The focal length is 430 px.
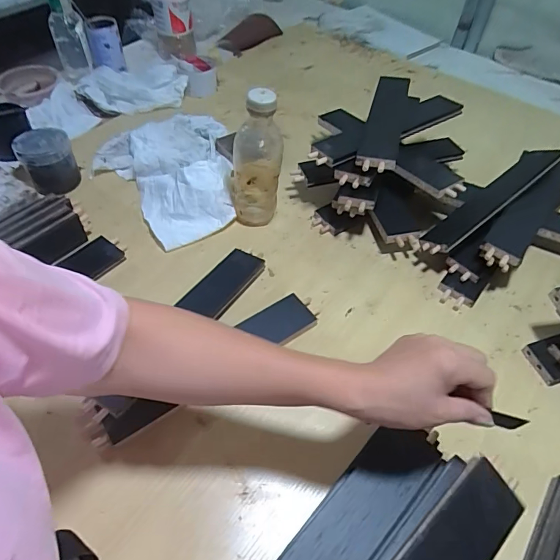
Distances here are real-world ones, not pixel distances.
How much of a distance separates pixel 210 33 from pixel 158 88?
0.316 metres

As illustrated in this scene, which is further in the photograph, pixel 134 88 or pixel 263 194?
pixel 134 88

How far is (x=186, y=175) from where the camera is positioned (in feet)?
2.183

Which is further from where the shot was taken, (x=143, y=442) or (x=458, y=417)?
(x=143, y=442)

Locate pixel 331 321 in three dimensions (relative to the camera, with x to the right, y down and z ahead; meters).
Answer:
(0.072, 0.058, 0.597)

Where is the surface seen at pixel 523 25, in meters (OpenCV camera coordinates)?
(0.617, -0.645, 1.091)

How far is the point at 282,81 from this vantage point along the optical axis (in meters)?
1.005

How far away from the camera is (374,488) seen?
1.338 feet

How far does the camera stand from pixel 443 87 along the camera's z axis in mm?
1022

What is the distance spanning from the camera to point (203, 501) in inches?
17.66

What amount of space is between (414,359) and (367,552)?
17.5cm

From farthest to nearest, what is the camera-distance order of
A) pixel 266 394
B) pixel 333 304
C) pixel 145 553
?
pixel 333 304 → pixel 145 553 → pixel 266 394

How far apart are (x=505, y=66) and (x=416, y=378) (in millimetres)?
1099

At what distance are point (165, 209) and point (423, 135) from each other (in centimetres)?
45.6

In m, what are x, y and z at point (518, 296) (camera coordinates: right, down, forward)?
(0.352, 0.025, 0.636)

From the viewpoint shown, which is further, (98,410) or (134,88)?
(134,88)

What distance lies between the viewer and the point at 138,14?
3.556 feet

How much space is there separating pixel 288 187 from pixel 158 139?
242 mm

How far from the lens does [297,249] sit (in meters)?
0.668

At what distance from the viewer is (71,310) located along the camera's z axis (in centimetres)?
28.3

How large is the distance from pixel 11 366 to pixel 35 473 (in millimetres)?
90

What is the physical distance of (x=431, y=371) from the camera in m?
0.346

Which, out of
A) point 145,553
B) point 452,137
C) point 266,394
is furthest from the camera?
point 452,137
